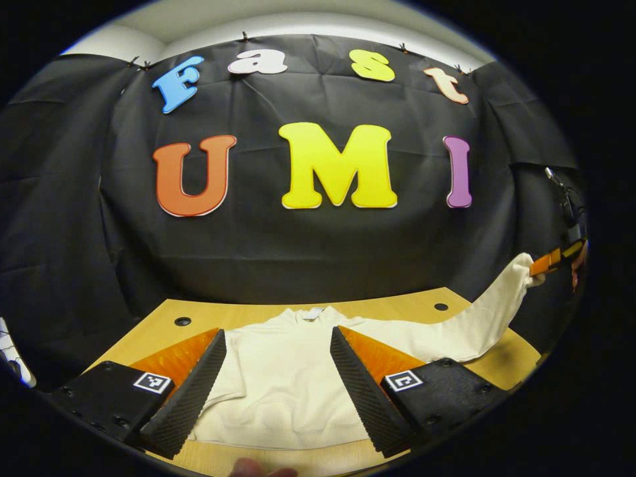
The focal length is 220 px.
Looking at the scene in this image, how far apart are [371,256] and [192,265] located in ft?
1.911

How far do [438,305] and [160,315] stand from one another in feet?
3.003

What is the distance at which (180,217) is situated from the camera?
57.2cm

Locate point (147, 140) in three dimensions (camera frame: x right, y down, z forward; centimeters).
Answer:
(-59.3, -42.3, 50.2)

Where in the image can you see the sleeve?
(476, 324)

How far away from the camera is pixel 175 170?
21.50 inches

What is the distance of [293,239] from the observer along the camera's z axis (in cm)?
61.8

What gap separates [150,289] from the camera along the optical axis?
0.606m

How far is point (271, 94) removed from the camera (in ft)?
1.770

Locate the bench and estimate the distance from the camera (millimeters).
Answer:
(417, 305), 625 millimeters

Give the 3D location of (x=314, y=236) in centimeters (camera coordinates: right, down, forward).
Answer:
(-1.0, -0.8, 62.0)

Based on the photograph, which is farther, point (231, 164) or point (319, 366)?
point (231, 164)

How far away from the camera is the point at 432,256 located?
2.270 ft

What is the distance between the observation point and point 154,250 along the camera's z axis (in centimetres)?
56.5

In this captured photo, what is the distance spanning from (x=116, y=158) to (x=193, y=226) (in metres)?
0.468

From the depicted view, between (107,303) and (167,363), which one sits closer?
(167,363)

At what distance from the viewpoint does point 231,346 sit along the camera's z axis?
0.392 metres

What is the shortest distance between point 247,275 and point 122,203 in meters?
0.548
